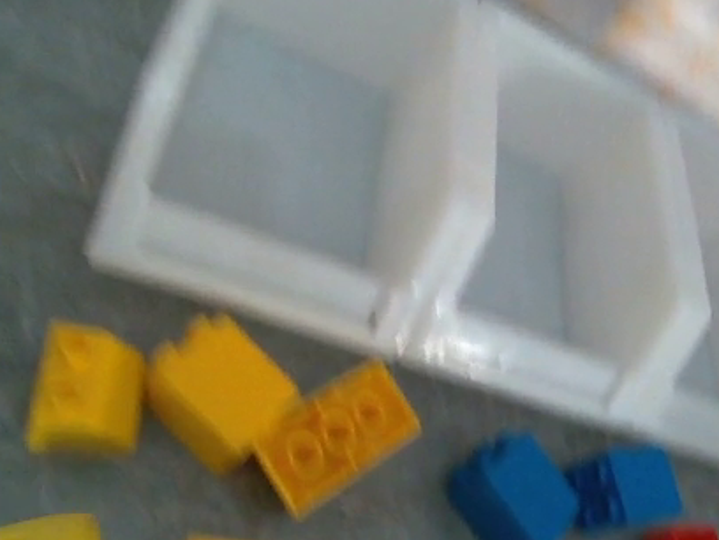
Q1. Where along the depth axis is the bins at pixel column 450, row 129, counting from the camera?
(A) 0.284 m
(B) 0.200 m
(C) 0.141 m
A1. (A) 0.284 m

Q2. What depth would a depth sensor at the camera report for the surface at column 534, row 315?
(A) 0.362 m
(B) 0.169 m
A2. (A) 0.362 m

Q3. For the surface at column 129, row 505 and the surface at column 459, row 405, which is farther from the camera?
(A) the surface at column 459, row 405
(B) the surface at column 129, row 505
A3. (A) the surface at column 459, row 405

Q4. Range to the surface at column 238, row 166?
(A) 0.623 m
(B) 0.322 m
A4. (B) 0.322 m

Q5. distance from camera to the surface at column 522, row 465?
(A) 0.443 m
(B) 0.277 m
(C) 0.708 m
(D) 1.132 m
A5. (B) 0.277 m

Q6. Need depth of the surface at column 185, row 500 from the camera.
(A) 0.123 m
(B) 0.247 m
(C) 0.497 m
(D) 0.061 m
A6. (B) 0.247 m

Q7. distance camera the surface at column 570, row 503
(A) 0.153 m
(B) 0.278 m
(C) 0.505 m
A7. (B) 0.278 m

